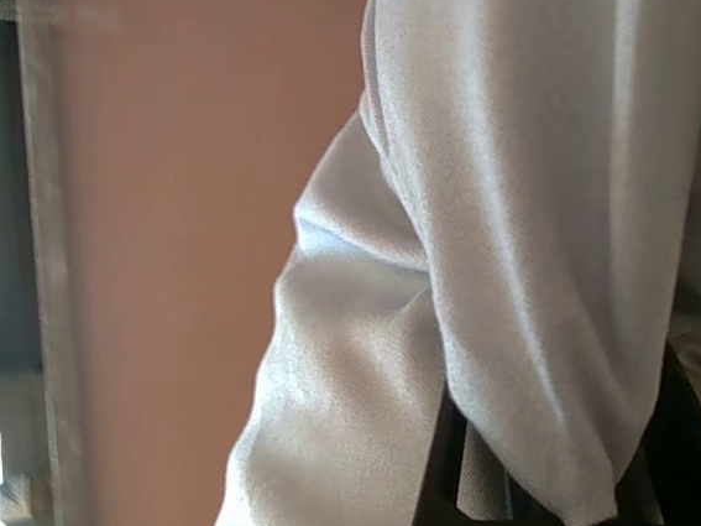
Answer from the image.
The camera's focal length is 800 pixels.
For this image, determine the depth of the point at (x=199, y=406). about 4.3 ft
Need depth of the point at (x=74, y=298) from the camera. about 4.2 ft
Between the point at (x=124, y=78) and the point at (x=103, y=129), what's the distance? about 0.3 ft
